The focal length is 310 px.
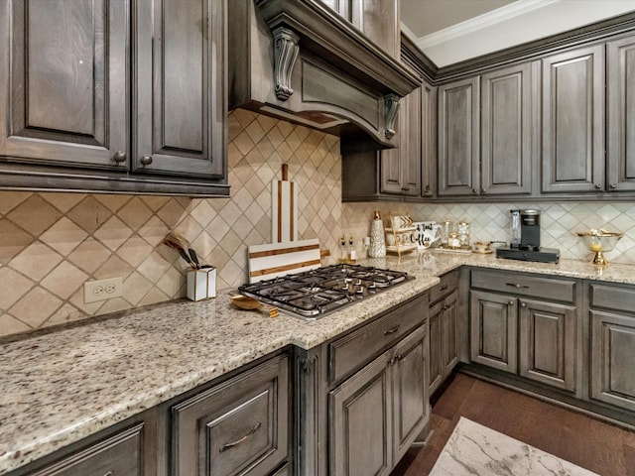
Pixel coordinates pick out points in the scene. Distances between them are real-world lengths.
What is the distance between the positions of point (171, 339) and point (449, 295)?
2007 millimetres

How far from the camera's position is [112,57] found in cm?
90

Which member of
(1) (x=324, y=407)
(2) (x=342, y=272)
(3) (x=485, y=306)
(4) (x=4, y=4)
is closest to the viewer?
(4) (x=4, y=4)

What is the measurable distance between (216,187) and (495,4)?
3095mm

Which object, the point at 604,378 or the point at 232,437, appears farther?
the point at 604,378

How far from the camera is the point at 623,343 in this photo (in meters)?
1.97

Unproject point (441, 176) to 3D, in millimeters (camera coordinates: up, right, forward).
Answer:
(583, 1161, 2938)

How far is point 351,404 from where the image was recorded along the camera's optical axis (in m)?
1.25

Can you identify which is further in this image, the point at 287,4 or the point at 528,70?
the point at 528,70

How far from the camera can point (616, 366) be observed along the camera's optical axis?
2000 mm

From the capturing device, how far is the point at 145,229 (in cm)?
132

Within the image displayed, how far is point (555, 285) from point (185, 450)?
2434 mm

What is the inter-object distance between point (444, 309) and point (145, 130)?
215 centimetres

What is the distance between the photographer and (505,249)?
2629 millimetres

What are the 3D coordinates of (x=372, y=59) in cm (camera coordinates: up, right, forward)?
(95, 29, 165)

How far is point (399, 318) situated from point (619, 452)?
5.26 feet

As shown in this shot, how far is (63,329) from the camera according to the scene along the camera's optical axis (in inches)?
42.3

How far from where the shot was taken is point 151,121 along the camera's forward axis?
987 millimetres

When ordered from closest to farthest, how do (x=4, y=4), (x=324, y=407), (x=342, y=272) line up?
(x=4, y=4) → (x=324, y=407) → (x=342, y=272)

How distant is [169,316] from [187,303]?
0.53 ft

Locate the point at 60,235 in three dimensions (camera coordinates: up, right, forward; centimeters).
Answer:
(1, -91, 111)

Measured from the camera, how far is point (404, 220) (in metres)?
2.93

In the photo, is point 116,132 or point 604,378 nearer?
point 116,132
